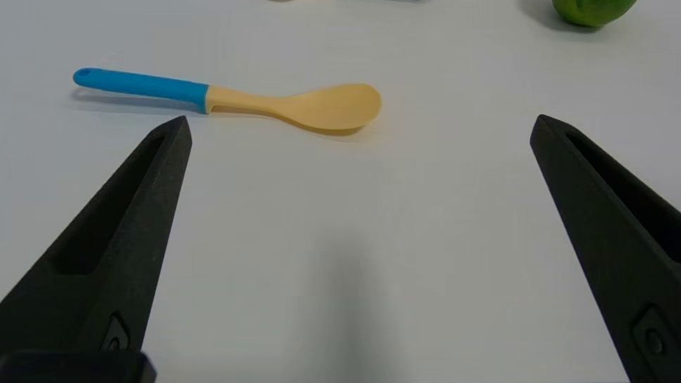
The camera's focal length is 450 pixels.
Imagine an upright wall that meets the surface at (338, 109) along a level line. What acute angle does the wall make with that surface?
80°.
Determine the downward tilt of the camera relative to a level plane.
50°.
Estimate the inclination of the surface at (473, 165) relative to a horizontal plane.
0°.
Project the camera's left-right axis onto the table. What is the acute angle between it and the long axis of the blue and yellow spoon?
5°.
